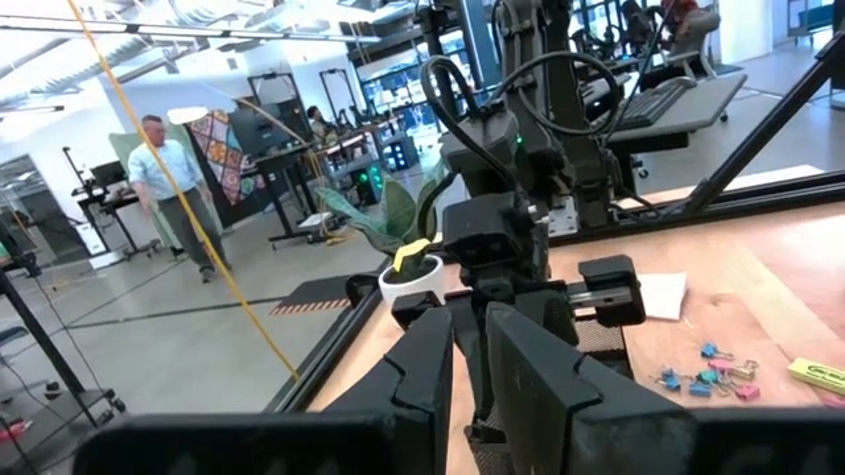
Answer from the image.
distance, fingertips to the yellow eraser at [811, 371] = 394 mm
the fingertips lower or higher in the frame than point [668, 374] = higher
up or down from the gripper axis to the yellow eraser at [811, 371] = down
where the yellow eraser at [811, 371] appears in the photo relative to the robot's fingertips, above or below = below
